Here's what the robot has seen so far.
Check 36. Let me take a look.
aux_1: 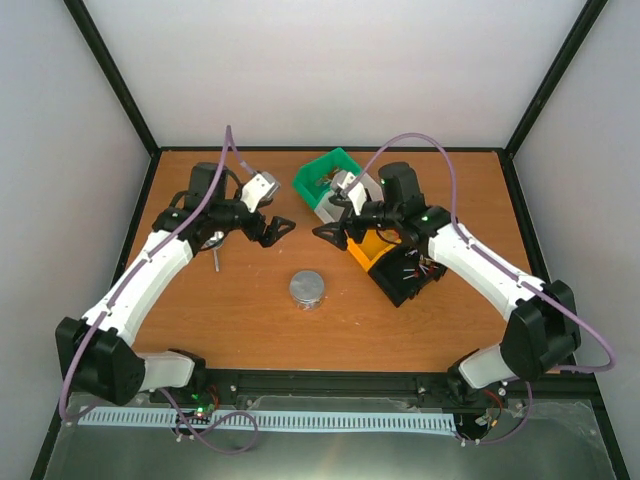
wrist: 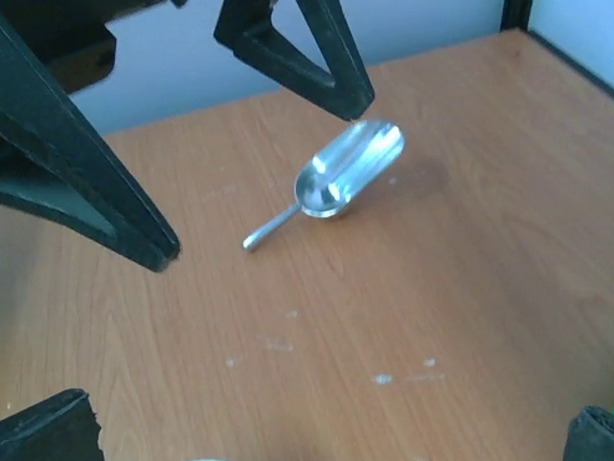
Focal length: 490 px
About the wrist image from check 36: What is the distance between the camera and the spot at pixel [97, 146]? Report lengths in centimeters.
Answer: Around 11.5 cm.
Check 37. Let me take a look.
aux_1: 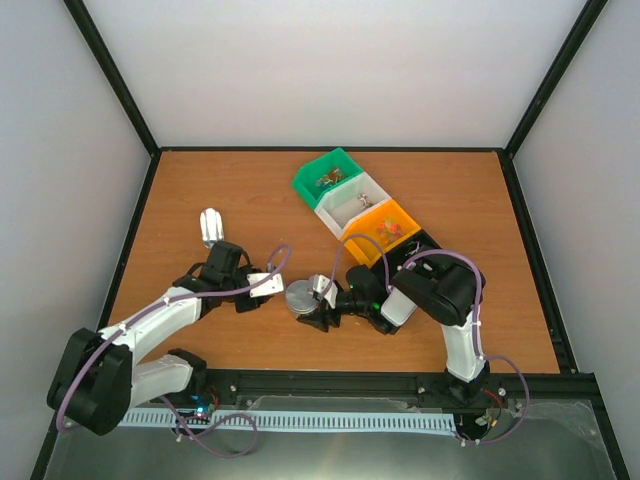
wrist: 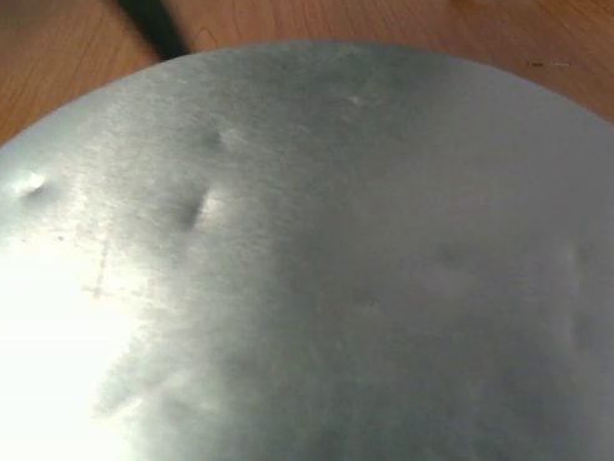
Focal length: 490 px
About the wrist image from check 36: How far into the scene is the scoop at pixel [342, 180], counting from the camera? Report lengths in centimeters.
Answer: 45.8 cm, roughly.
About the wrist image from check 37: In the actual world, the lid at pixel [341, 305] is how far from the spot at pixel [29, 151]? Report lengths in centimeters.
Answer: roughly 4.1 cm
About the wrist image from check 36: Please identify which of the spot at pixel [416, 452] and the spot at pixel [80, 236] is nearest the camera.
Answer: The closer one is the spot at pixel [416, 452].
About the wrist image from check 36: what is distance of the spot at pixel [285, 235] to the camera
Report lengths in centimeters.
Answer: It's about 47.0 cm away.
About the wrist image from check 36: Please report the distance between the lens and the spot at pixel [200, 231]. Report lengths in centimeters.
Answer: The spot at pixel [200, 231] sits about 48.7 cm away.
